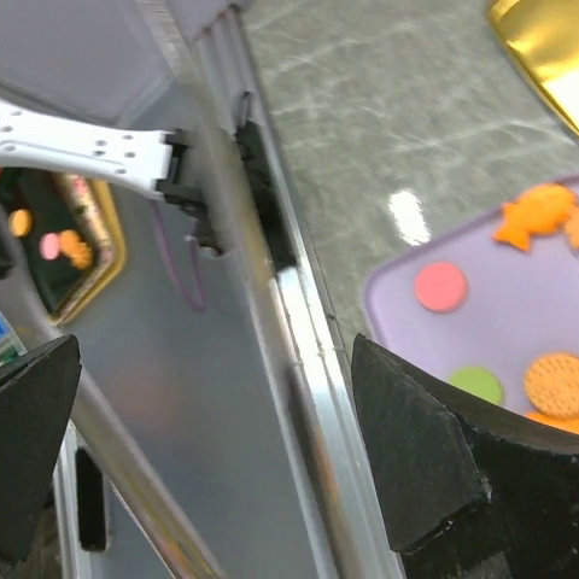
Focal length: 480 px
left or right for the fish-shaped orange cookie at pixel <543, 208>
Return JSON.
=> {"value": "right"}
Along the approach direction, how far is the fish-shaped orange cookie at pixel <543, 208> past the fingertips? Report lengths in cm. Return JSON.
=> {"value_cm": 20.4}
